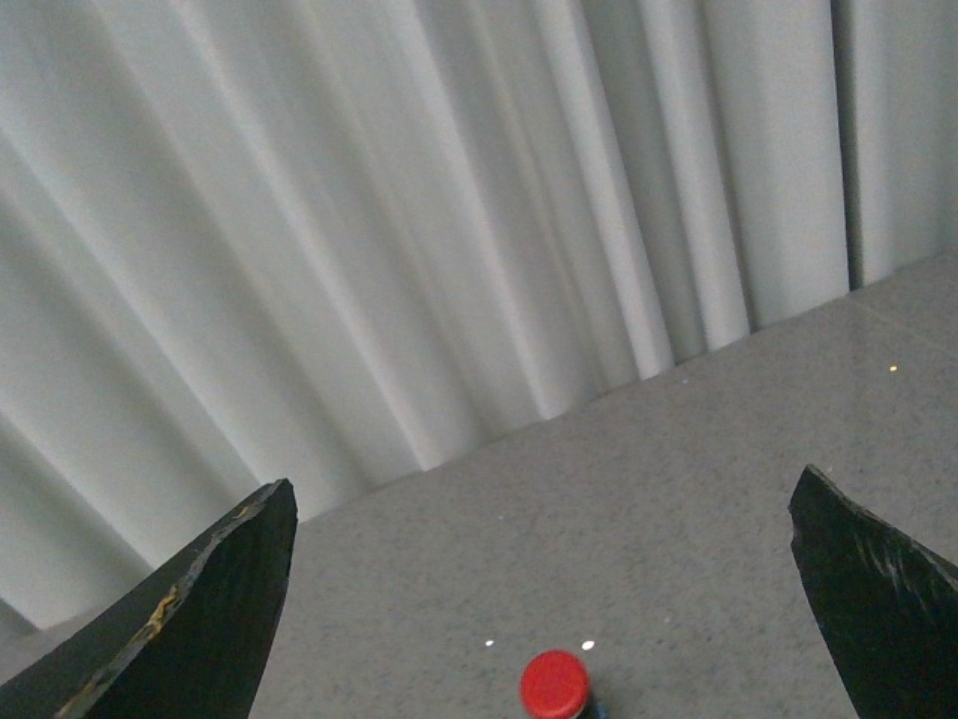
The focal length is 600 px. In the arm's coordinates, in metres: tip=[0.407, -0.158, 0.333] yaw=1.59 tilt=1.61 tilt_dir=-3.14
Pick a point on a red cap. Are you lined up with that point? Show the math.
Red cap: pixel (554, 688)
Where the gripper would land if lowered straight down: below the image
Gap right in the image ≈ -0.043 m
Gap up in the image ≈ 0.122 m
Image right, in the arm's axes = (cos(yaw), sin(yaw)) = (cos(1.59), sin(1.59)) = (-0.019, 1.000)
Image up, in the arm's axes = (-sin(yaw), cos(yaw)) = (-1.000, -0.019)
Move = gap right × image right + gap up × image up = -0.043 × (-0.019, 1.000) + 0.122 × (-1.000, -0.019) = (-0.121, -0.045) m
Goal = tip + move = (0.407, -0.158) + (-0.121, -0.045) = (0.286, -0.203) m
Distance to move = √((-0.121)² + (-0.045)²) = 0.129 m
Lined up (within 0.02 m)? 0.129 ≥ 0.02, so no
